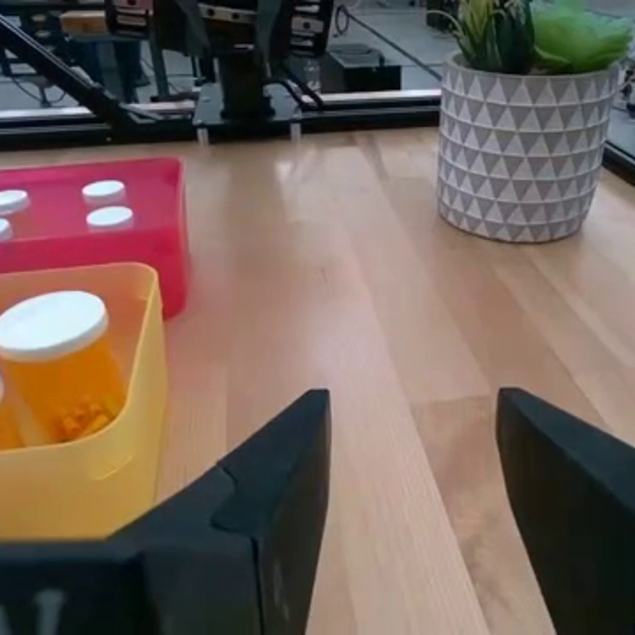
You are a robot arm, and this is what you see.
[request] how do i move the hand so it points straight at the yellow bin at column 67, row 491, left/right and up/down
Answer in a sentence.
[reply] Lining up the fingers on the yellow bin at column 67, row 491 means moving them 116 mm left and 71 mm down.
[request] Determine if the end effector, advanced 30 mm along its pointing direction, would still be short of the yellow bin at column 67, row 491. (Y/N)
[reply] Y
